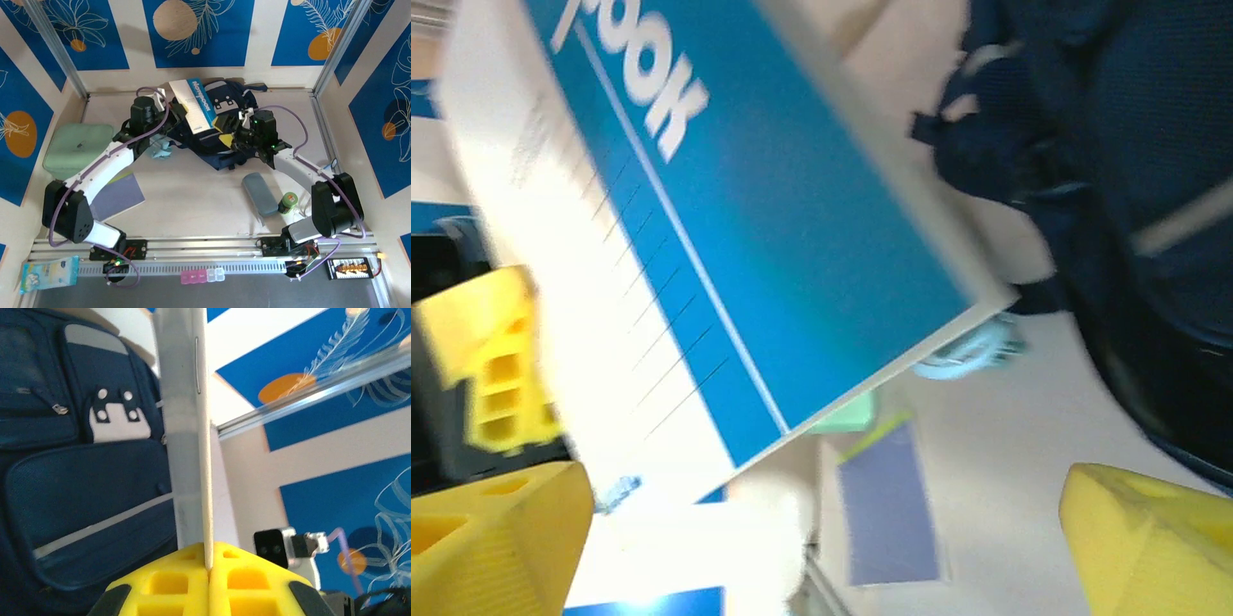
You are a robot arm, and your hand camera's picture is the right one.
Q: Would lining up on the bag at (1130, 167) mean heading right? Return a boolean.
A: True
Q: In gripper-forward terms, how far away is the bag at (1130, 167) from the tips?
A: 0.138m in the pointing direction.
